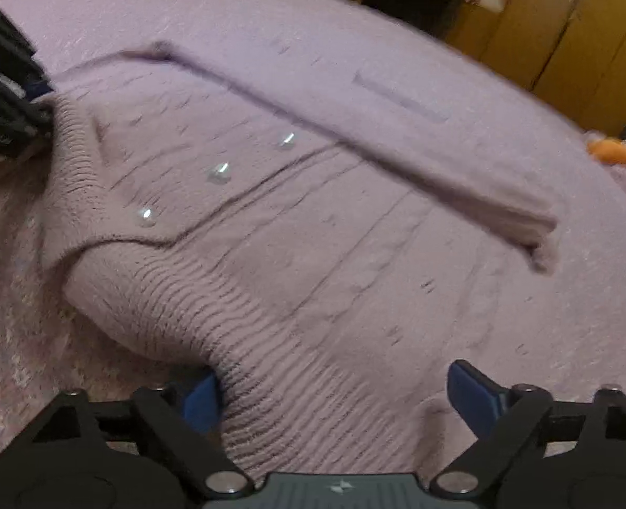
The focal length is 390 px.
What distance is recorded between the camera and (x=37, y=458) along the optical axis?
0.170ft

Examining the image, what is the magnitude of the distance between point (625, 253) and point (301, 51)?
0.50m

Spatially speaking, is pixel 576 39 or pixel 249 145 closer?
pixel 249 145

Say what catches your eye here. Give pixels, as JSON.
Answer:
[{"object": "cardigan", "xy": [345, 271]}, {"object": "ribbed hem", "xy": [261, 381]}]

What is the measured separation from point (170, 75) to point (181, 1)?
0.43m

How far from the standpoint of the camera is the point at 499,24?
2.30 meters

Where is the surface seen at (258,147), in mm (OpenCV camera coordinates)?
(-36, -70, 247)

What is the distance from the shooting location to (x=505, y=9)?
2.22 m

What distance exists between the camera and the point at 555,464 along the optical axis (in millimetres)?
51

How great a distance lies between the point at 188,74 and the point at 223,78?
0.109ft

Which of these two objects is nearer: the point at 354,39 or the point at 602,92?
the point at 354,39

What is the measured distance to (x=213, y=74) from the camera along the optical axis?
33.2cm

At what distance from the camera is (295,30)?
0.59m

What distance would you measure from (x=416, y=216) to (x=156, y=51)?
320 millimetres

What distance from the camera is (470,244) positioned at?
245 millimetres

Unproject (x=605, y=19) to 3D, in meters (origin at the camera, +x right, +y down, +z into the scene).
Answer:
(2.133, -1.834, 1.905)

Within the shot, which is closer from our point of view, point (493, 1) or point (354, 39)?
point (354, 39)

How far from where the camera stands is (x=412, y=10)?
282.4cm
